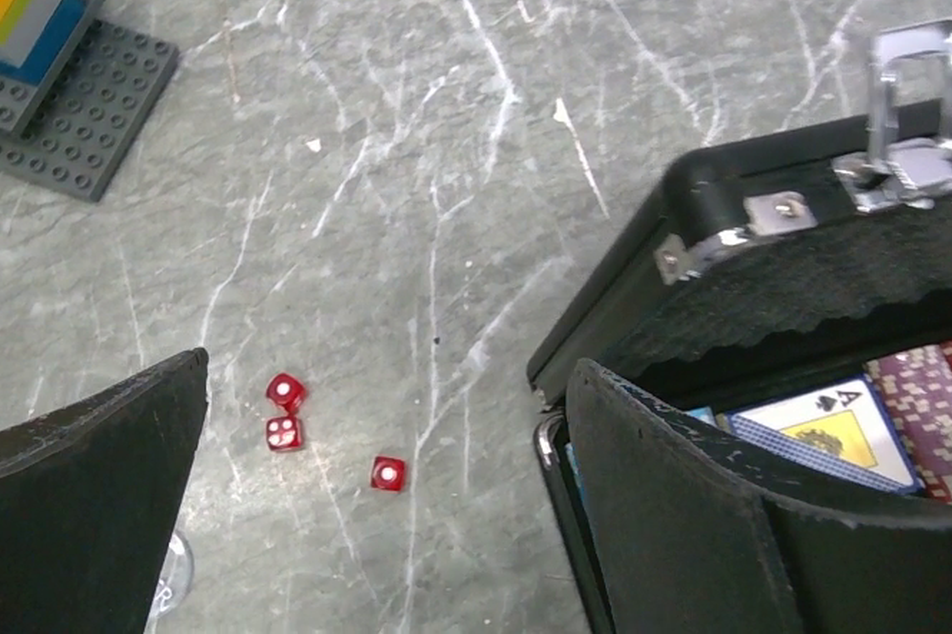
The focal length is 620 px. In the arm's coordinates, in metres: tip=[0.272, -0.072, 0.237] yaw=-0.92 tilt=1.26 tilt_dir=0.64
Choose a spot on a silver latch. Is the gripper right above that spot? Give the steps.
Silver latch: at (895, 175)
Spot straight below the gripper: (385, 463)
Gap right in the picture ≈ 0.119 m
Gap up in the picture ≈ 0.040 m
Picture right, in the arm's axes = (cos(yaw), sin(yaw)) = (cos(-0.92), sin(-0.92)) = (0.606, -0.796)
Picture up, in the arm's axes = (-sin(yaw), cos(yaw)) = (0.796, 0.606)
Move = gap right × picture right + gap up × picture up = 0.119 × (0.606, -0.796) + 0.040 × (0.796, 0.606) = (0.104, -0.070) m
Goal = tip + move = (0.272, -0.072) + (0.104, -0.070) = (0.376, -0.142) m
Length of the move = √(0.104² + (-0.070)²) = 0.125 m
Lined up (within 0.02 m)? 0.125 ≥ 0.02, so no
